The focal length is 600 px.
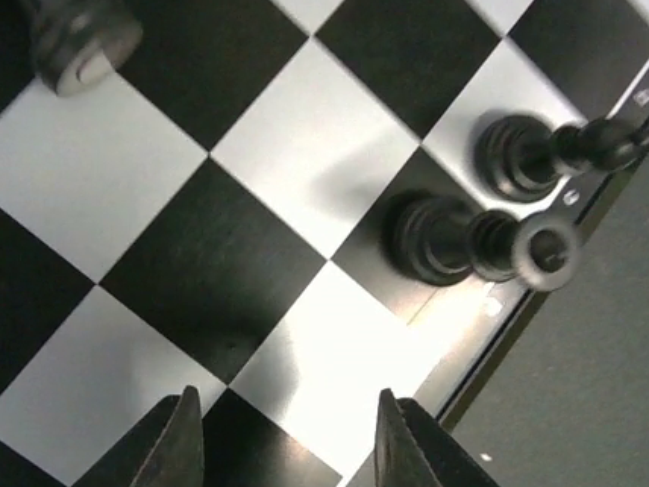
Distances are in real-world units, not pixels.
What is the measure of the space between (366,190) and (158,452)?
2.70 inches

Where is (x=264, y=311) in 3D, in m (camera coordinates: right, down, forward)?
(-0.012, 0.013, 0.116)

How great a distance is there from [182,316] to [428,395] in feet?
0.180

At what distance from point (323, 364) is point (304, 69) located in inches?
2.32

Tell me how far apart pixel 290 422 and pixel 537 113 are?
0.281 ft

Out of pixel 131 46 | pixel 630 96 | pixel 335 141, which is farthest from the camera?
pixel 630 96

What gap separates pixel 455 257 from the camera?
0.374 ft

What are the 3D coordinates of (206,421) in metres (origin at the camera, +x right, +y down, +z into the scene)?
(-0.023, 0.034, 0.114)

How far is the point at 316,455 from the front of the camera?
0.121m

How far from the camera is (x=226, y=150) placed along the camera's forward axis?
11.2 centimetres

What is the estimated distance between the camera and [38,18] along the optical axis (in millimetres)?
88

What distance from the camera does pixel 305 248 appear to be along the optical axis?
118mm

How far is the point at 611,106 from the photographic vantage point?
0.462 ft

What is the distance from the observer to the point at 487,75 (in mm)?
130

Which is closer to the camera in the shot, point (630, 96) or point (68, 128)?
point (68, 128)

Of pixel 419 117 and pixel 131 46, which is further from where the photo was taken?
pixel 419 117

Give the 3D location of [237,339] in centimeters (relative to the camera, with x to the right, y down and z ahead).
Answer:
(-1.7, 1.8, 11.5)

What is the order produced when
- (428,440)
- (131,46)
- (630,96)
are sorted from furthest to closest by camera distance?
(630,96) → (131,46) → (428,440)

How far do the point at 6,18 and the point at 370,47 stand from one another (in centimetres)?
6.8

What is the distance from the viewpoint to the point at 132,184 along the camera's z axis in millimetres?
107

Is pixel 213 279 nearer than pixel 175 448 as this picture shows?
No

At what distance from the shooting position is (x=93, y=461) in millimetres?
107

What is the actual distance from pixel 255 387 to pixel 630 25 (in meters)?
0.119
